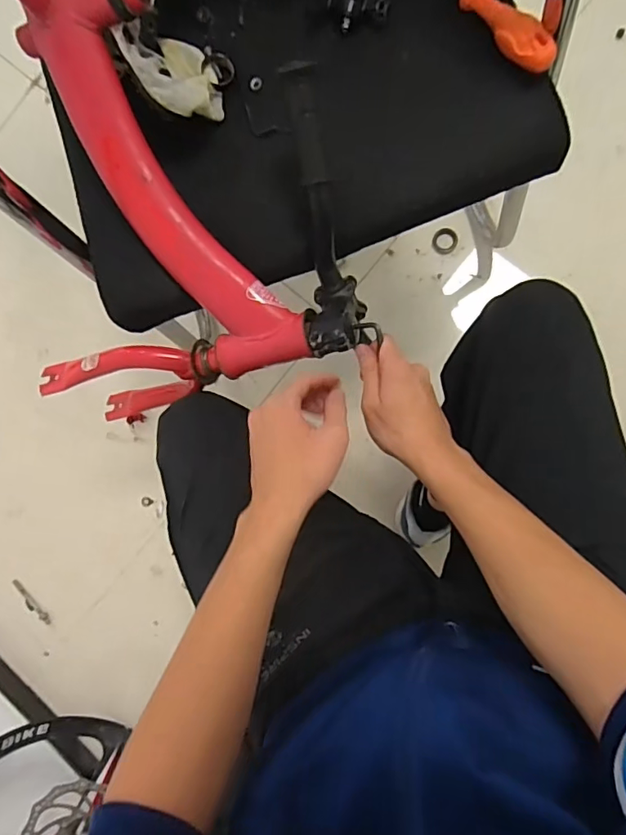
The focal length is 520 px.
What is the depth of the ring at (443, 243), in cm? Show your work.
Opposite edges: (444, 227), (444, 255)
Real size ≈ 5.0 cm
Size in pixels = 255 − 227 = 28 px
Depth = focal length × real size ÷ size in pixels = 520 × 5.0 ÷ 28 = 92.9 cm
